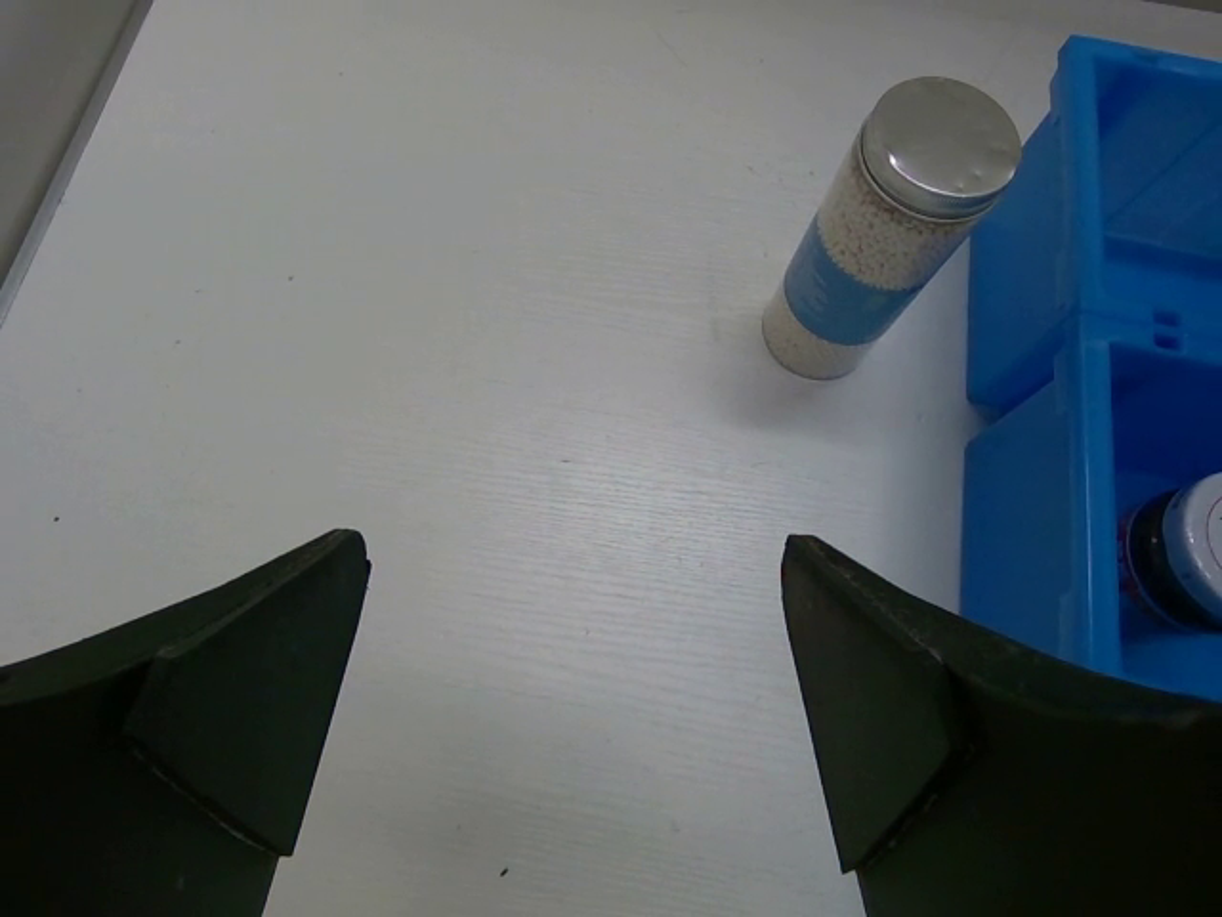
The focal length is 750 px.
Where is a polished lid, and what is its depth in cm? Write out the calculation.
Position in the image: (940, 144)
Edge pixels: (876, 109), (1005, 187)
Apparent size = √((1005 − 876)² + (187 − 109)²) = 151 px
Physical size ≈ 5.5 cm
Depth = focal length × physical size ÷ apparent size = 750 × 5.5 ÷ 151 = 27.3 cm
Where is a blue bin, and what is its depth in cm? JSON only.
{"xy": [1142, 230], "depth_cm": 43.2}
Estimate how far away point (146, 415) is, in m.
0.378
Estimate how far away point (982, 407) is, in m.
0.405
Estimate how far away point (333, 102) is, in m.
0.449
